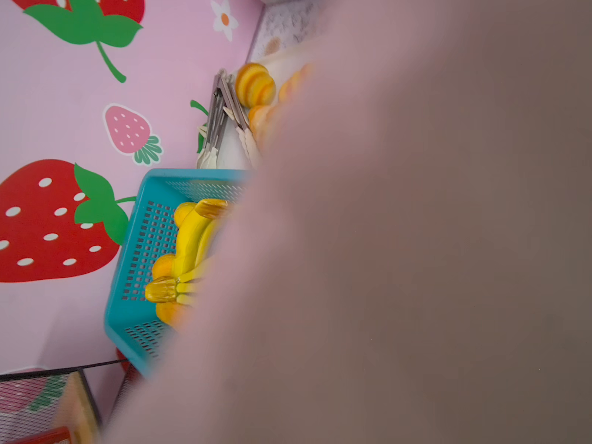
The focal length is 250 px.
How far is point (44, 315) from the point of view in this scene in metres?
0.373

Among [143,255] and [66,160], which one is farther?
[143,255]

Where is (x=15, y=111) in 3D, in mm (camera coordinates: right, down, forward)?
(-359, -133, 320)

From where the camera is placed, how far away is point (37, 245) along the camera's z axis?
1.168ft

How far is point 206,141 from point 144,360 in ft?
1.173

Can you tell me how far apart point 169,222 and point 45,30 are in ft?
0.927

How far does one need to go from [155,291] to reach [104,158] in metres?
0.220

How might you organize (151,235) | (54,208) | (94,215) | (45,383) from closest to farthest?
1. (45,383)
2. (54,208)
3. (94,215)
4. (151,235)

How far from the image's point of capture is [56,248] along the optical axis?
372mm

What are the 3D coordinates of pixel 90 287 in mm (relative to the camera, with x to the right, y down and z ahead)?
(-348, 104, 413)

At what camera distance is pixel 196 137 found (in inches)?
19.87

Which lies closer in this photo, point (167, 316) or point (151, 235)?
point (167, 316)

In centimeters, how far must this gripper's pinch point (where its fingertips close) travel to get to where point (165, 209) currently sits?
44.2

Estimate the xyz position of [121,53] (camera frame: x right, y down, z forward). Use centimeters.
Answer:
(-27.0, -24.4, 39.2)

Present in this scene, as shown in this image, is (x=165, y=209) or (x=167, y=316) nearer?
(x=167, y=316)

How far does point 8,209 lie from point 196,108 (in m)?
0.315

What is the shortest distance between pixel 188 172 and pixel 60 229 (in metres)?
0.217

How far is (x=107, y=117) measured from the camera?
1.288ft

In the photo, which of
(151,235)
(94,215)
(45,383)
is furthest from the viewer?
(151,235)

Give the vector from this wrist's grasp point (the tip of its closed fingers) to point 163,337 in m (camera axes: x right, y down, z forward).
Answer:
(-0.210, 0.118, 0.296)

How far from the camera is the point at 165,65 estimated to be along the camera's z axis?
0.441m

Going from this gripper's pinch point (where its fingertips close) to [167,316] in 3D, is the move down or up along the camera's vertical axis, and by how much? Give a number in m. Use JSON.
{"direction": "down", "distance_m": 0.093}

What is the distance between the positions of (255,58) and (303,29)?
114 mm

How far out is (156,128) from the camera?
0.447m

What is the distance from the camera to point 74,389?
0.281 metres

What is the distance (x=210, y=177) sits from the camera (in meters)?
0.326
